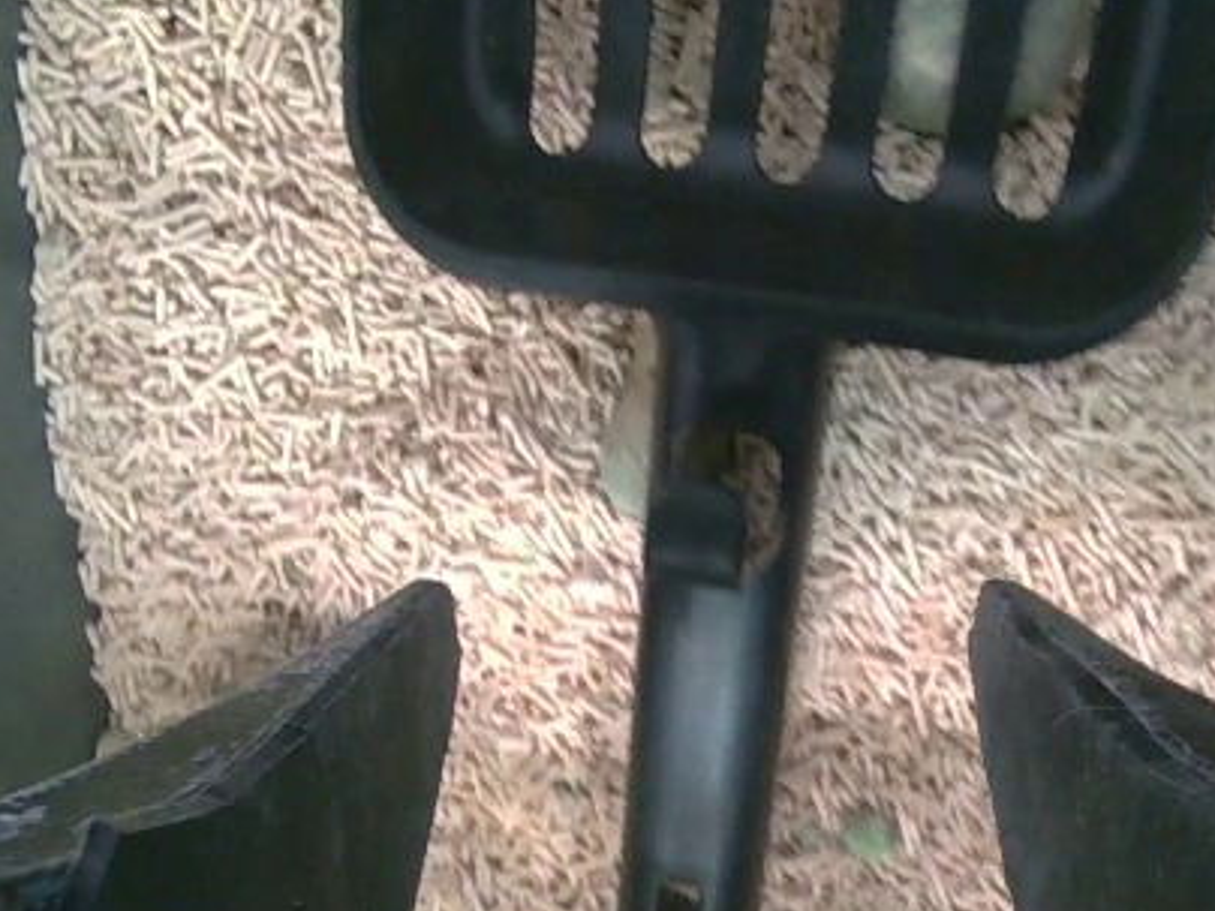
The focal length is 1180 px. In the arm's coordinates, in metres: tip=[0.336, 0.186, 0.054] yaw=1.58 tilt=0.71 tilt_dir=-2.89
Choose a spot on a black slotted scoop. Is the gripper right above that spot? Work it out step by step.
Black slotted scoop: pixel (759, 272)
Spot straight below the gripper: (721, 583)
Gap right in the picture ≈ 0.005 m
Gap up in the picture ≈ 0.042 m
Picture right, in the arm's axes = (cos(yaw), sin(yaw)) = (cos(1.58), sin(1.58)) = (-0.009, 1.000)
Picture up, in the arm's axes = (-sin(yaw), cos(yaw)) = (-1.000, -0.009)
Move = gap right * picture right + gap up * picture up = 0.005 * (-0.009, 1.000) + 0.042 * (-1.000, -0.009) = (-0.042, 0.005) m
Target = tip + move = (0.336, 0.186) + (-0.042, 0.005) = (0.294, 0.191) m
Length of the move = sqrt((-0.042)^2 + 0.005^2) = 0.042 m
Lined up (within 0.02 m)? 0.042 >= 0.02, so no
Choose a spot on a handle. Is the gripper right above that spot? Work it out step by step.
Handle: pixel (738, 416)
Spot straight below the gripper: (721, 583)
Gap right in the picture ≈ 0.002 m
Gap up in the picture ≈ 0.023 m
Picture right, in the arm's axes = (cos(yaw), sin(yaw)) = (cos(1.58), sin(1.58)) = (-0.009, 1.000)
Picture up, in the arm's axes = (-sin(yaw), cos(yaw)) = (-1.000, -0.009)
Move = gap right * picture right + gap up * picture up = 0.002 * (-0.009, 1.000) + 0.023 * (-1.000, -0.009) = (-0.023, 0.002) m
Target = tip + move = (0.336, 0.186) + (-0.023, 0.002) = (0.313, 0.188) m
Length of the move = sqrt((-0.023)^2 + 0.002^2) = 0.023 m
Lined up (within 0.02 m)? 0.023 >= 0.02, so no
